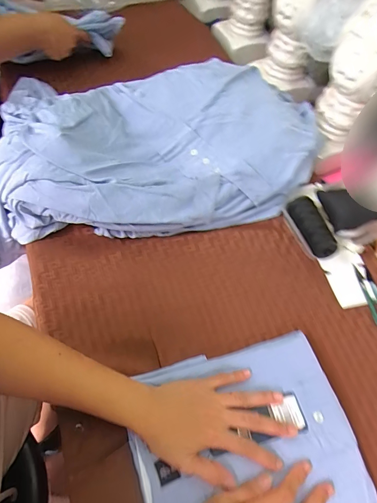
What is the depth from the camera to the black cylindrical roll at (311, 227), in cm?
51.7
